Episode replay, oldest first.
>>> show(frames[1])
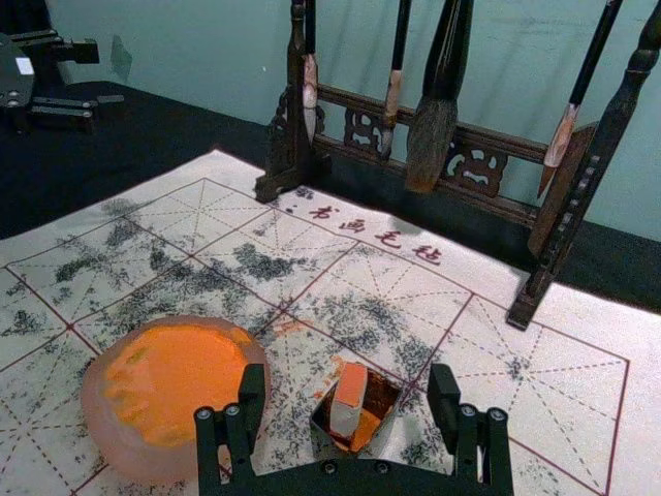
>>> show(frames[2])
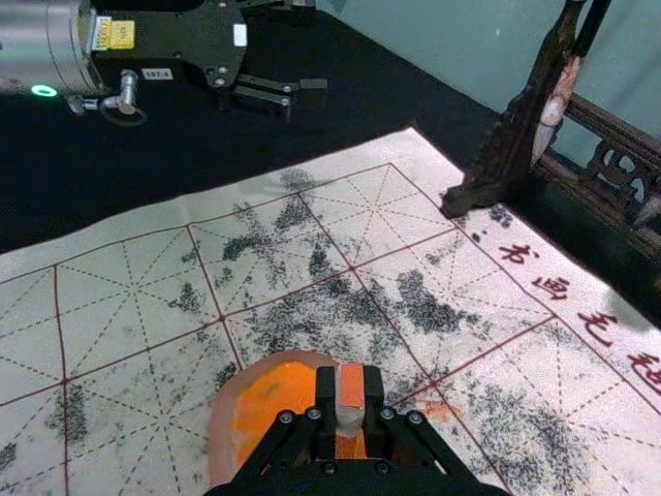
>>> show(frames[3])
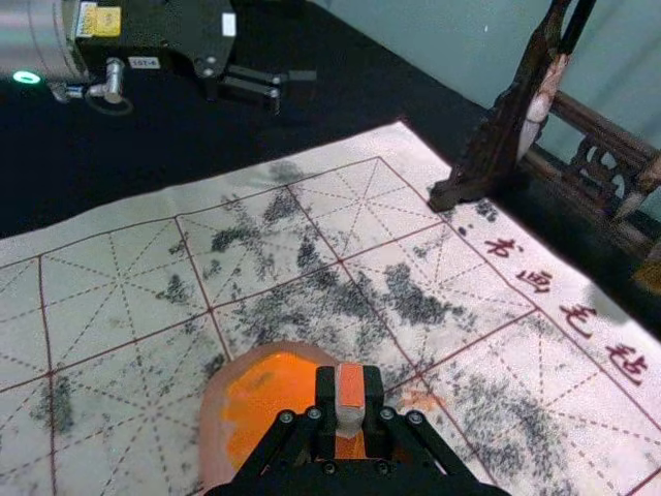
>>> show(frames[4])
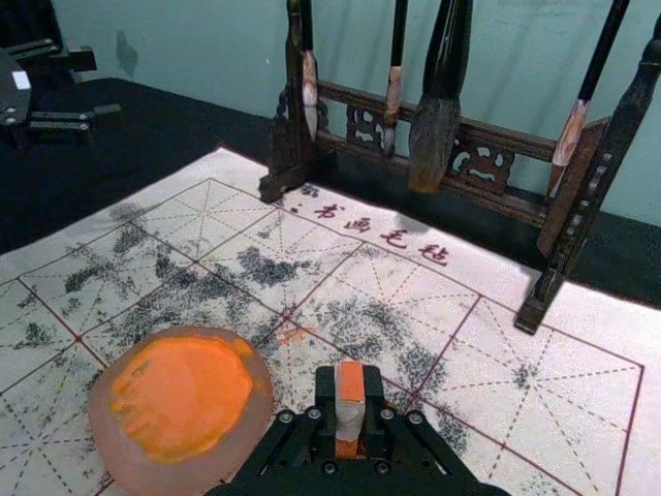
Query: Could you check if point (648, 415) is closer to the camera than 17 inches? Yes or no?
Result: Yes.
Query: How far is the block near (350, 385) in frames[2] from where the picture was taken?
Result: 5.6 inches.
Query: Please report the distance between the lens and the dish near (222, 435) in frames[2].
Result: 8.2 inches.
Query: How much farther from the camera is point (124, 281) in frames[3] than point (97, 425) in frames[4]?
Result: 2.8 inches.
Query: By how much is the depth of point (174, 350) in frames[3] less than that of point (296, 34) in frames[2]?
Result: 14.4 inches.
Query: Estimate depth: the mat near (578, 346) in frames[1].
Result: 10.3 inches.
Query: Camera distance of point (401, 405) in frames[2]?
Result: 9.1 inches.
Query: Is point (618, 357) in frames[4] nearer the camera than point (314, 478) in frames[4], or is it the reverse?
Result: Point (314, 478) in frames[4].
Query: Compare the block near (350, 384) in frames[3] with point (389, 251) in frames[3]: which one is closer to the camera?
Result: The block near (350, 384) in frames[3].
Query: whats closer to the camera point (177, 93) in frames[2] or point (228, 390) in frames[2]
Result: Point (228, 390) in frames[2].
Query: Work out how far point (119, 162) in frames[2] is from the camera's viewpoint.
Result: 15.2 inches.
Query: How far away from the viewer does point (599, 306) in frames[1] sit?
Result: 11.4 inches.
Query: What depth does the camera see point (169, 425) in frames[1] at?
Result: 7.9 inches.
